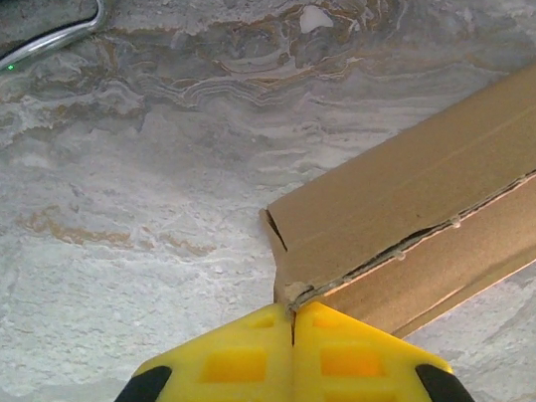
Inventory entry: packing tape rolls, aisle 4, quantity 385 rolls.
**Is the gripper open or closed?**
It looks closed.

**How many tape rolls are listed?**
385 rolls

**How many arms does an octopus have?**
An octopus has eight arms.

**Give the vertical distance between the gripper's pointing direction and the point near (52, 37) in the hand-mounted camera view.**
up by 1.9 in

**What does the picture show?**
A long brown cardboard box lies on a grey marbled surface in front of a yellow gripper, with a curved shiny object in the top left corner.

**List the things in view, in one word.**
Box

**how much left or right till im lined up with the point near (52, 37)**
left by 5.8 in

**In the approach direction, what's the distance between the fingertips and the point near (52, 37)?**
7.2 in

